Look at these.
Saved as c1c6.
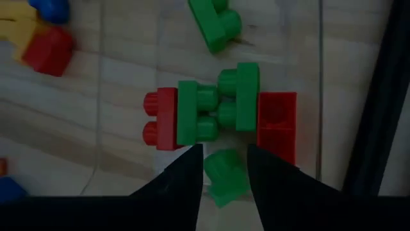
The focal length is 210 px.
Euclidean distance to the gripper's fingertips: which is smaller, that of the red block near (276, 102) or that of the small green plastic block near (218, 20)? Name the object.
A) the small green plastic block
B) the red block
B)
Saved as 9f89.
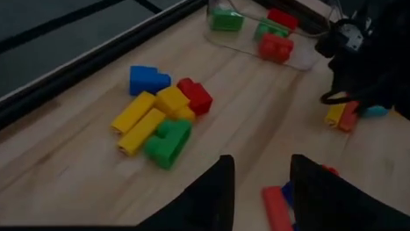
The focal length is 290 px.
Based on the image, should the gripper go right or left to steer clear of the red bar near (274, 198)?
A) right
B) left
B)
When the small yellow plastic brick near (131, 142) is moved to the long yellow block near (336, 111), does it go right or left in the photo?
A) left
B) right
B)
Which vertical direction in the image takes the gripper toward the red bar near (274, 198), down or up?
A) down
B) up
A)
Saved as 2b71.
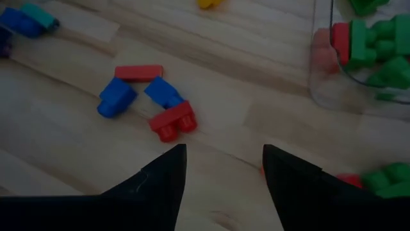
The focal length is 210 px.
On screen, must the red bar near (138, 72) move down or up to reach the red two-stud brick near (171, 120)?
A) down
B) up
A)
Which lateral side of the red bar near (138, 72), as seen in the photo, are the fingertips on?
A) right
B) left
A)
